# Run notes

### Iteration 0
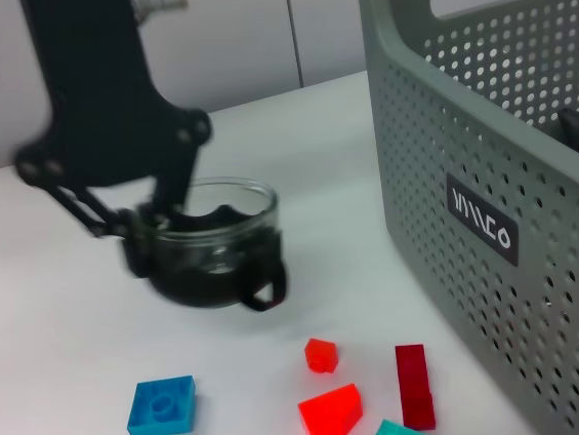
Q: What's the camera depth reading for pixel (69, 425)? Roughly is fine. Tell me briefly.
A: 349 millimetres from the camera.
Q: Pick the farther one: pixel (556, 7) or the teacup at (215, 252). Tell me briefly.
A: Pixel (556, 7) is the farther one.
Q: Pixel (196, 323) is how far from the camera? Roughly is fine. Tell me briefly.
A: The depth is 399 millimetres.

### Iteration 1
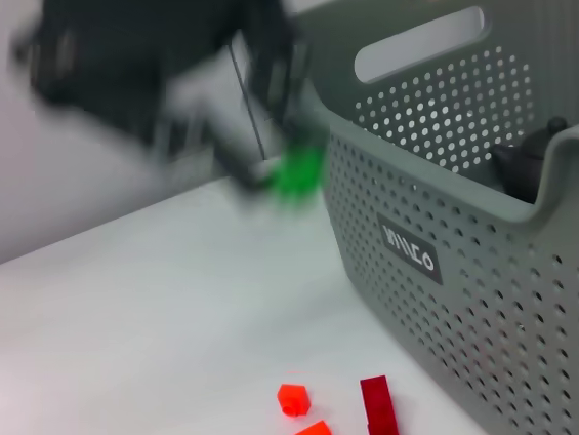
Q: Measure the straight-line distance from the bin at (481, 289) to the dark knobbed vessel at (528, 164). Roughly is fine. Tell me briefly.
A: Around 240 millimetres, point to point.
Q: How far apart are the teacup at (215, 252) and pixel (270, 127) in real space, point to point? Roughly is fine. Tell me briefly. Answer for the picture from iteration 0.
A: approx 331 millimetres
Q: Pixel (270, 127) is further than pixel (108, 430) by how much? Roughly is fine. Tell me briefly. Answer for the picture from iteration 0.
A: My estimate is 278 millimetres.

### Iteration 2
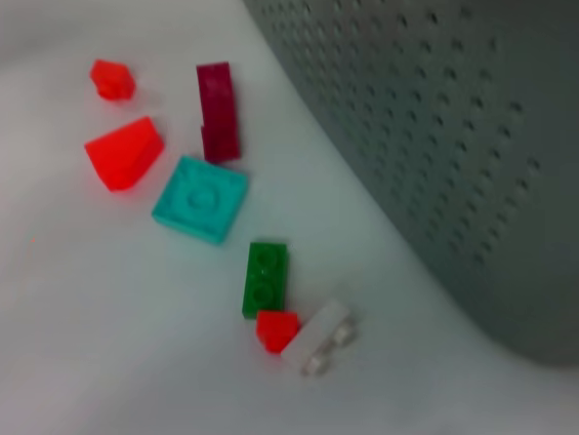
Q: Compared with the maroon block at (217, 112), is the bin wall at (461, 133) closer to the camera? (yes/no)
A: yes
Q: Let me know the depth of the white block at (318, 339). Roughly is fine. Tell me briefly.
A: Close to 237 millimetres.
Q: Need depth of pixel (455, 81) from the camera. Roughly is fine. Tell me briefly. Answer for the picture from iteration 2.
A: I'd say 152 millimetres.
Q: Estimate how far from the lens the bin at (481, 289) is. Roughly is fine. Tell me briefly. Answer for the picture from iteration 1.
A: Depth: 254 millimetres.
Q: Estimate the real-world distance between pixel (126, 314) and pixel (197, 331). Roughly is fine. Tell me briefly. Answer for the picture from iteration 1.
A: Around 83 millimetres.
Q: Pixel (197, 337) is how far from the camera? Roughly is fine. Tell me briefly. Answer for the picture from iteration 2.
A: The depth is 253 millimetres.
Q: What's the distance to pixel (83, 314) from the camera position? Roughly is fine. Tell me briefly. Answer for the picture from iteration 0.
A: 426 millimetres, roughly.
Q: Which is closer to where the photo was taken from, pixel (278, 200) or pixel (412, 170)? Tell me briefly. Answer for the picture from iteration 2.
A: Pixel (412, 170) is the nearer one.
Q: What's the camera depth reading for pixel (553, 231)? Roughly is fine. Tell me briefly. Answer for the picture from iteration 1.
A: The depth is 196 millimetres.
